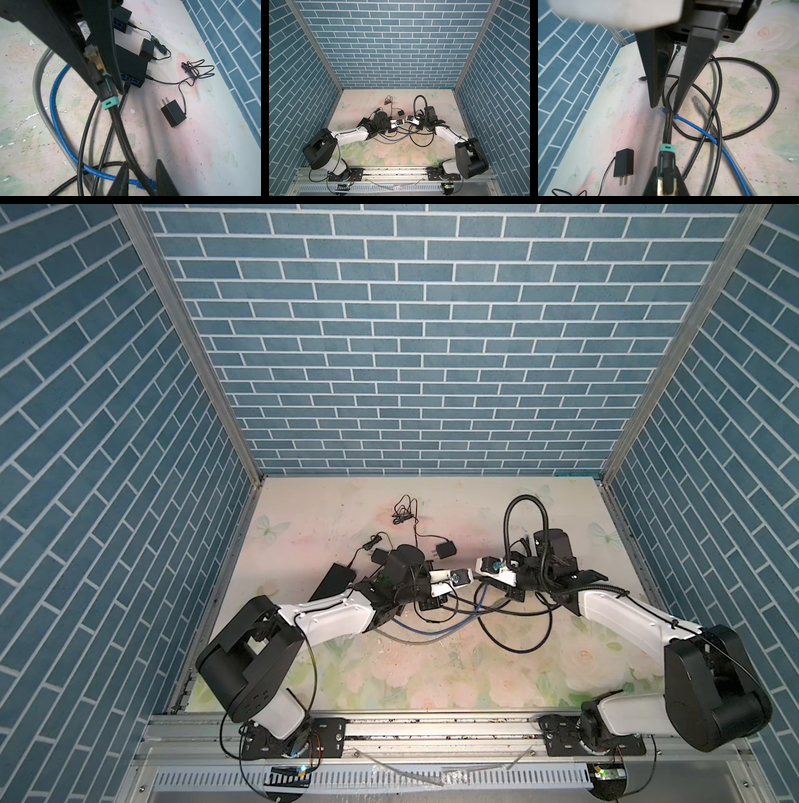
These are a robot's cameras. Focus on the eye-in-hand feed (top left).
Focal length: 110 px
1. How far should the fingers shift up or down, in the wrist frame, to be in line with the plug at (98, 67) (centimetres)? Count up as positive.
7.3
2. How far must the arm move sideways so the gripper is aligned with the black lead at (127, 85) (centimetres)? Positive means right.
-2.7
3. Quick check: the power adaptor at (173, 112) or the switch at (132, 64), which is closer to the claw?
power adaptor
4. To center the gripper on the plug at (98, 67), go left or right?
left
